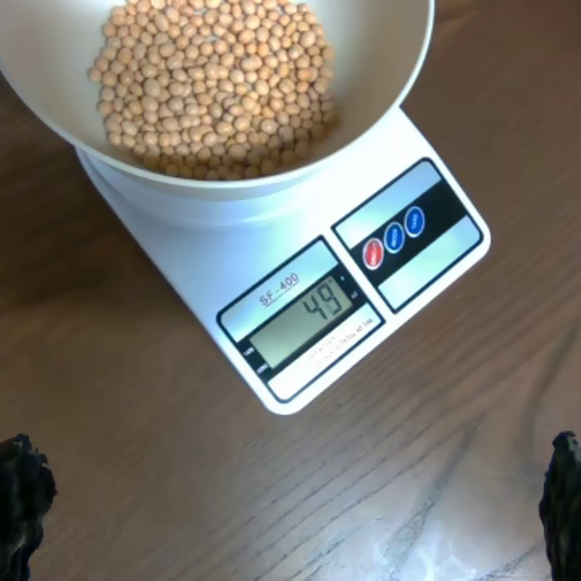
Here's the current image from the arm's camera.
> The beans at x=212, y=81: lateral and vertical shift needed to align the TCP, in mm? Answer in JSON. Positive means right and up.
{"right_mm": -41, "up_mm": 53}
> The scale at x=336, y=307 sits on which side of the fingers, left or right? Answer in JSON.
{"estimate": "right"}
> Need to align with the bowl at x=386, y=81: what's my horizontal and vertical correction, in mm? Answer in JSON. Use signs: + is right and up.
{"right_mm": 35, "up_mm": 55}
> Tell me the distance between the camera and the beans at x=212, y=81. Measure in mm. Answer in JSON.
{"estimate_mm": 244}
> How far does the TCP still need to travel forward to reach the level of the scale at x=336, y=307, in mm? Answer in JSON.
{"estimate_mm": 162}
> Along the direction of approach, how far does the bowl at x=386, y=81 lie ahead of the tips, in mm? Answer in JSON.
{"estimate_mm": 159}
